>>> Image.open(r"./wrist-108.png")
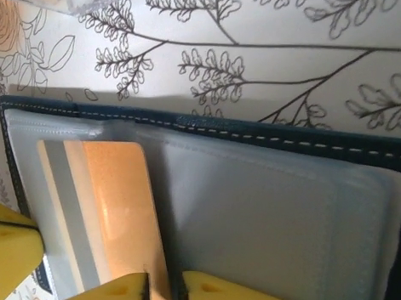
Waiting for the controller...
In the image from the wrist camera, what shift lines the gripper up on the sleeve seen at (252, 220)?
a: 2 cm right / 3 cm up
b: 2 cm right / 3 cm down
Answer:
a
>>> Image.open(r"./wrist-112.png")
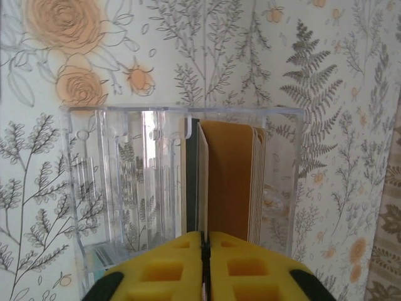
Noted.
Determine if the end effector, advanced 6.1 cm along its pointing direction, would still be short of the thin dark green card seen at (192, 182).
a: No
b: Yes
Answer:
a
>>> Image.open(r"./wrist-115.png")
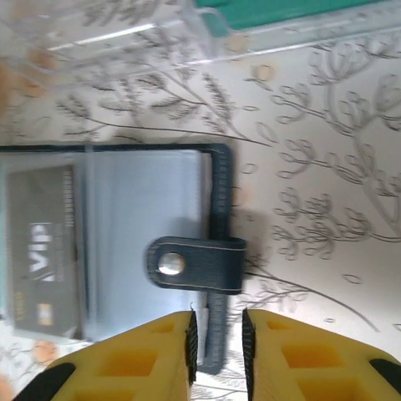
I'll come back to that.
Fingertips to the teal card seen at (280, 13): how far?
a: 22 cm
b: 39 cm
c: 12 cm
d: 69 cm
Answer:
c
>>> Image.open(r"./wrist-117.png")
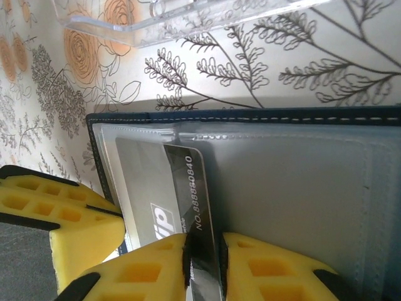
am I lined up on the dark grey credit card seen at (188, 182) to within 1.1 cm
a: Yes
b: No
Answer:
b
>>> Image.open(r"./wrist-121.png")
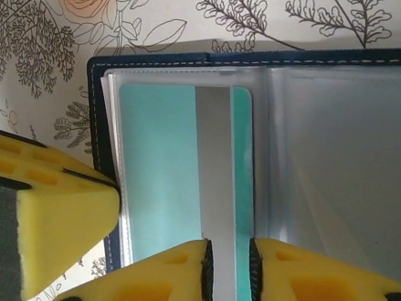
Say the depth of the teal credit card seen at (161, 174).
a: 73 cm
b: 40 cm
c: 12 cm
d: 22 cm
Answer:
c
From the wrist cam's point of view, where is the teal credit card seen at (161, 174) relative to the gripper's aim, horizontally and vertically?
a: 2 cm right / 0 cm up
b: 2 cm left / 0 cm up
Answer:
b
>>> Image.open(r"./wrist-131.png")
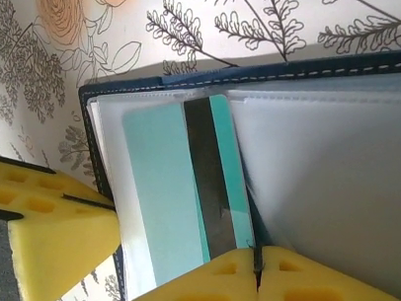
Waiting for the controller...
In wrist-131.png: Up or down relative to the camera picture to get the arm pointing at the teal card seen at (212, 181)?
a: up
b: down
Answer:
a
